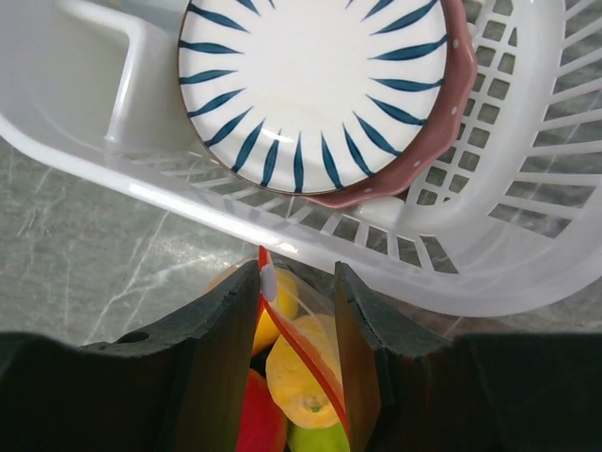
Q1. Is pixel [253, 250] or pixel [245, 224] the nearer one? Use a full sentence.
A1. Of the two, pixel [253, 250] and pixel [245, 224], the one nearest the camera is pixel [245, 224].

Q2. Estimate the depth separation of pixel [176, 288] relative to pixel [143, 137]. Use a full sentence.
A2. The depth gap between pixel [143, 137] and the farther pixel [176, 288] is 4.2 inches.

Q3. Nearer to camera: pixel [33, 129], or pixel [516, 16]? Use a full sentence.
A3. Between pixel [33, 129] and pixel [516, 16], the one more in the foreground is pixel [33, 129].

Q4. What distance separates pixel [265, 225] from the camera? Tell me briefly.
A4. The photo places pixel [265, 225] at a depth of 8.0 inches.

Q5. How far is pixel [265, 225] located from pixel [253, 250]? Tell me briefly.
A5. The estimated distance from pixel [253, 250] to pixel [265, 225] is 6.9 inches.

